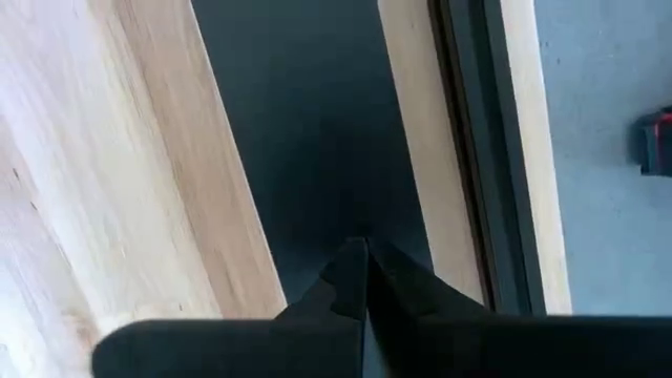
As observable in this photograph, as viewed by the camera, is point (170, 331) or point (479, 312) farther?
point (479, 312)

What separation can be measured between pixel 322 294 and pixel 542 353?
0.126 ft

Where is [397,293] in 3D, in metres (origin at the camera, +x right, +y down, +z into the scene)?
(0.012, 0.021, 0.069)

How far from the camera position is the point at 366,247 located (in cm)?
9.3

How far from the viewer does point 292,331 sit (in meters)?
0.035

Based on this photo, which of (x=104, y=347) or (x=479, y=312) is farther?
(x=479, y=312)

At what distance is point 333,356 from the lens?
0.035 meters

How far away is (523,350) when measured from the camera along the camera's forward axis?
35 mm

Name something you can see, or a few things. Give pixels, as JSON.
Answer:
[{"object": "flat black strip", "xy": [305, 137]}]

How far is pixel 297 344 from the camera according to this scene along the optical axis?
1.37 inches

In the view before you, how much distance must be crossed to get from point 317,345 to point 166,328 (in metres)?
0.016

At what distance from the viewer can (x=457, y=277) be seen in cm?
13.7

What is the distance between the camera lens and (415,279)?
0.237ft

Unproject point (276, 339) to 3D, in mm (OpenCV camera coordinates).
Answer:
(-6, 15, 35)

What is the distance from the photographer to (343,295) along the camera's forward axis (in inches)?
2.56

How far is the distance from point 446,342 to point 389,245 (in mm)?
45
